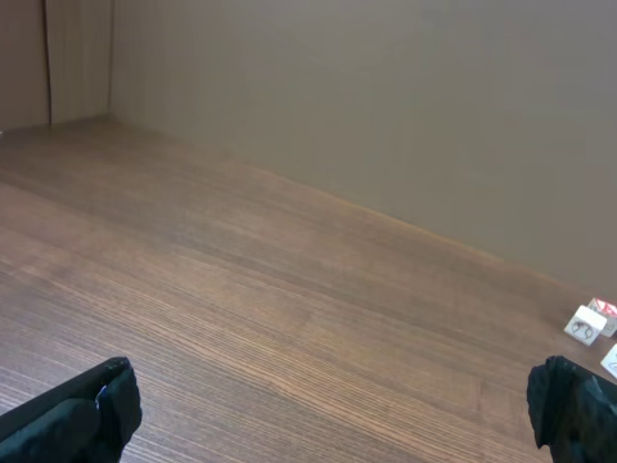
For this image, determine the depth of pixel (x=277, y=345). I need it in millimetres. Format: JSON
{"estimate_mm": 349}
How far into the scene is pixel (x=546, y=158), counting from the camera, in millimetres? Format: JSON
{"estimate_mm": 525}
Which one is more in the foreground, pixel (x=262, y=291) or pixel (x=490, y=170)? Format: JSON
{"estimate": "pixel (x=262, y=291)"}
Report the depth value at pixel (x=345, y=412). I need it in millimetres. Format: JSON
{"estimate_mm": 305}
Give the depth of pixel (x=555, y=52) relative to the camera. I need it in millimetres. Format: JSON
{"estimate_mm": 477}
